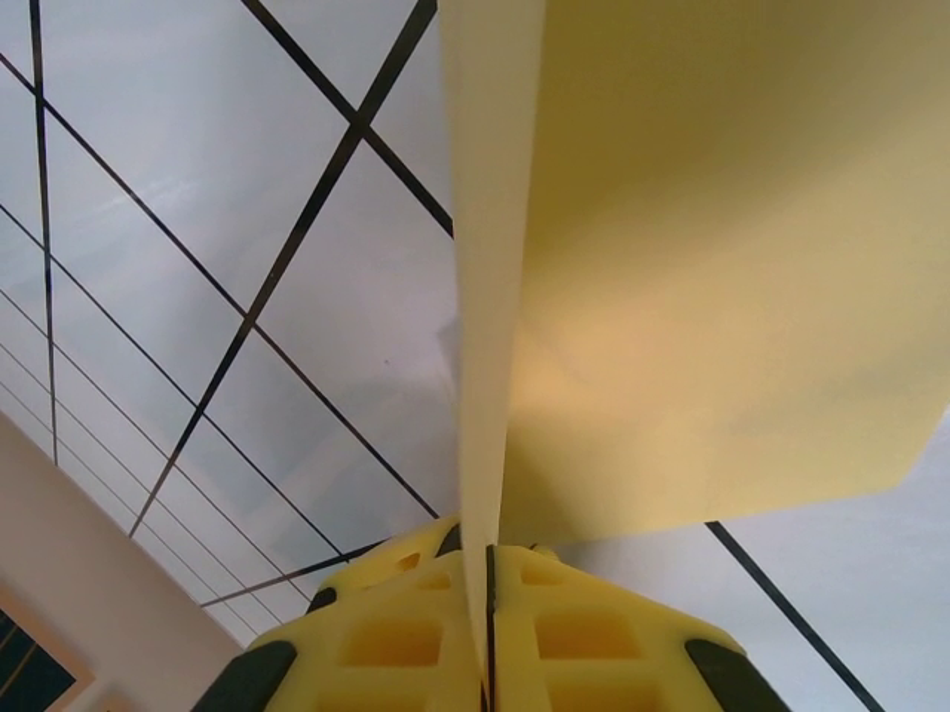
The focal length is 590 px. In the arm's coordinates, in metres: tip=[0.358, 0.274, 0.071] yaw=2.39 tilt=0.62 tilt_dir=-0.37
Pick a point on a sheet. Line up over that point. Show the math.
Sheet: pixel (713, 267)
Spot straight below the gripper: (624, 383)
Offset right in the image: about 0.012 m
Offset up in the image: about 0.031 m
Image right, in the arm's axes = (cos(yaw), sin(yaw)) = (cos(2.39), sin(2.39)) = (-0.731, 0.683)
Image up, in the arm's axes = (-sin(yaw), cos(yaw)) = (-0.683, -0.731)
Move = offset right * image right + offset up * image up = 0.012 * (-0.731, 0.683) + 0.031 * (-0.683, -0.731) = (-0.030, -0.014) m
New position = tip + move = (0.358, 0.274) + (-0.030, -0.014) = (0.328, 0.260) m
Length of the move = sqrt((-0.030)^2 + (-0.014)^2) = 0.033 m
Lined up to begin with (within 0.02 m)? 0.033 >= 0.02, so no
